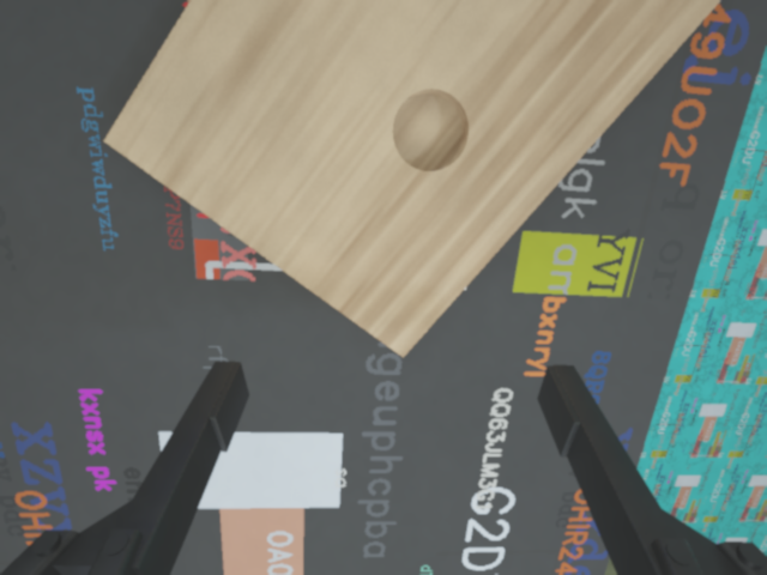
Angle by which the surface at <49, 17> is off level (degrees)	0 deg
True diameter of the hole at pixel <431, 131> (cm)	3 cm
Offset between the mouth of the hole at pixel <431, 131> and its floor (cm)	1 cm
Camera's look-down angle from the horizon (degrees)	73 deg
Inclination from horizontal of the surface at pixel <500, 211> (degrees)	0 deg
